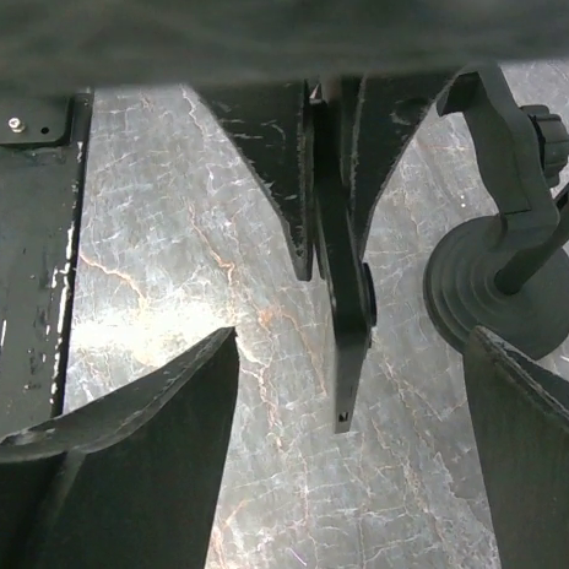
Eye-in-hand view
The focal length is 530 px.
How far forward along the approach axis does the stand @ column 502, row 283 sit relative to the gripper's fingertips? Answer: 14.5 centimetres along the approach axis.
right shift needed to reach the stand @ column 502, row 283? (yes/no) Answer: yes
